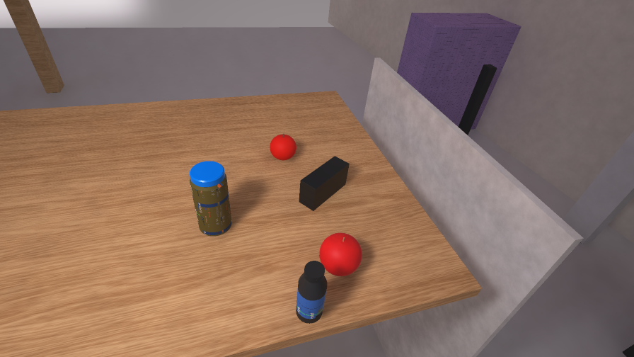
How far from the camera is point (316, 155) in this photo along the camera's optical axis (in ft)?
2.960

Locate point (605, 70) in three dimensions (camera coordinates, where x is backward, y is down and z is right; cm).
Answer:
(-201.6, -64.5, 172.3)

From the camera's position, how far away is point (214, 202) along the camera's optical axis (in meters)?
0.605

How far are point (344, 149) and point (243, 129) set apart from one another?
0.975 feet

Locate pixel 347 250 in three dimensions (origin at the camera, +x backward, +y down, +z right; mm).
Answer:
(-581, 124, 52)

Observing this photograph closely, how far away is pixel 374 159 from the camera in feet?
2.984

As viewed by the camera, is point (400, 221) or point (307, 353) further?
point (307, 353)

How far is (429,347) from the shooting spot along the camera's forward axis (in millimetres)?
1085

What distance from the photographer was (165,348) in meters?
0.500

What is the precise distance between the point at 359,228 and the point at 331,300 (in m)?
0.182

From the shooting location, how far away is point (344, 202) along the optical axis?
0.771m

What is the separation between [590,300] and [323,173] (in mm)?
1802

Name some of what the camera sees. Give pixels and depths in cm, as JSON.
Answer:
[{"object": "bottle", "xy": [311, 292], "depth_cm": 49.3}, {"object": "jar", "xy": [211, 197], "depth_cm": 59.5}, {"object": "block", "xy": [323, 183], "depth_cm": 71.8}]

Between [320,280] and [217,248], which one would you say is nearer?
[320,280]

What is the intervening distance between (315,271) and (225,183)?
0.237 m

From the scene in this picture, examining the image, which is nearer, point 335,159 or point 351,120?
point 335,159

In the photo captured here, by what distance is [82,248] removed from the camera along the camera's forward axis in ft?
2.031

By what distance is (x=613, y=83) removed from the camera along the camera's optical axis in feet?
6.530
